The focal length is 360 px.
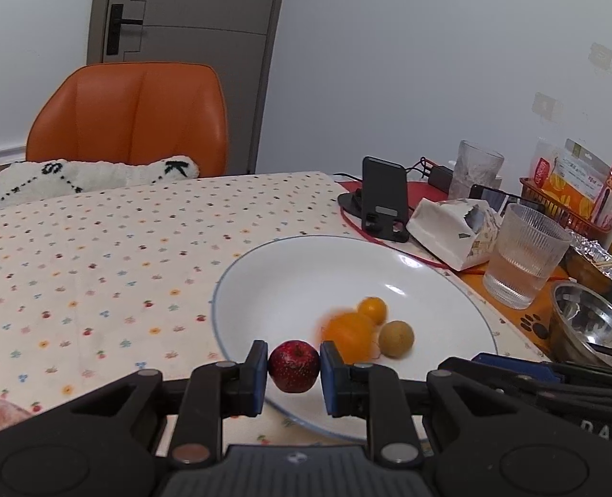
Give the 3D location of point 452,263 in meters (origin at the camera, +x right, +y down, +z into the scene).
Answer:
(0.167, 0.015, 0.383)

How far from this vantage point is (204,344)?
239 millimetres

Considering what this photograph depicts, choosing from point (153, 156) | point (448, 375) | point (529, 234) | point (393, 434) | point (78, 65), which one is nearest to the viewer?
point (393, 434)

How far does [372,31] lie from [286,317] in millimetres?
1139

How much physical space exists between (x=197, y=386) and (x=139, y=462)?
3.6cm

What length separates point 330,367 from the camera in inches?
4.69

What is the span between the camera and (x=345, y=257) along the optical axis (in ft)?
1.04

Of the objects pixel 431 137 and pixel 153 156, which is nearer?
pixel 153 156

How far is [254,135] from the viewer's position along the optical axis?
1806 millimetres

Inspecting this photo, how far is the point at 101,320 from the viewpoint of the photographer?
23.3cm

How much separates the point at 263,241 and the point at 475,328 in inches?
8.97

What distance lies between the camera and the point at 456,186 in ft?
1.72

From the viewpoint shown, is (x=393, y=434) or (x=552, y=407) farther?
(x=552, y=407)

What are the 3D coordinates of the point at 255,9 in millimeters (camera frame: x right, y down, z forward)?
(-234, -1160, 1428)

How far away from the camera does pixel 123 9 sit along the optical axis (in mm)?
1118

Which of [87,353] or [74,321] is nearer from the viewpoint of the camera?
[87,353]

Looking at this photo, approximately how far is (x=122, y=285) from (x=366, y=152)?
104.3cm

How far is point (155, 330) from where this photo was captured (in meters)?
0.24

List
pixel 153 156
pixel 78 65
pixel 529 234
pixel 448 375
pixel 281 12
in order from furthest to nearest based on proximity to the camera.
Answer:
pixel 281 12
pixel 78 65
pixel 153 156
pixel 529 234
pixel 448 375

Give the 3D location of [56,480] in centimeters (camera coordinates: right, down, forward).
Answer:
(-4.3, 4.0, 4.0)

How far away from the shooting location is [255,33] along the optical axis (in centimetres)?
150.1

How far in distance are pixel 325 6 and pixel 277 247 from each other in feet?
4.43

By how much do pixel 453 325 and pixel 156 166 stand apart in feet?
1.97
